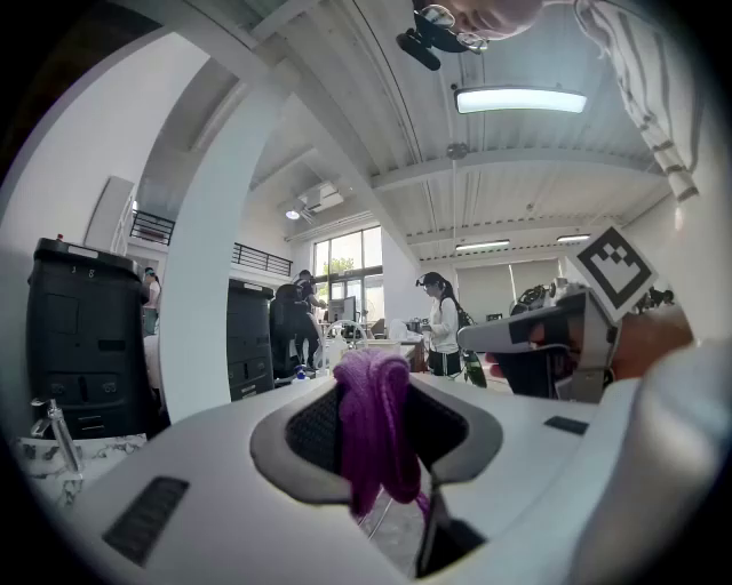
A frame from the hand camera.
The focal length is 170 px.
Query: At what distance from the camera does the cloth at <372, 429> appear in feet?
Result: About 0.2 ft.
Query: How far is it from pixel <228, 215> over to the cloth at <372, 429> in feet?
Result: It comes to 2.4 ft.
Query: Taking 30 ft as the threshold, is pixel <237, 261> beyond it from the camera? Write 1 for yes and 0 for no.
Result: 0
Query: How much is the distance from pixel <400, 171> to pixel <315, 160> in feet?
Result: About 12.8 ft apart.
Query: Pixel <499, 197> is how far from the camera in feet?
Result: 7.2 ft, roughly.
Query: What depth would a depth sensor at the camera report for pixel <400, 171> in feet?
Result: Depth: 6.0 ft.
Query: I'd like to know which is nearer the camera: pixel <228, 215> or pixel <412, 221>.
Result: Pixel <228, 215> is closest.
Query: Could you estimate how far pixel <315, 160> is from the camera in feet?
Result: Approximately 13.9 ft.
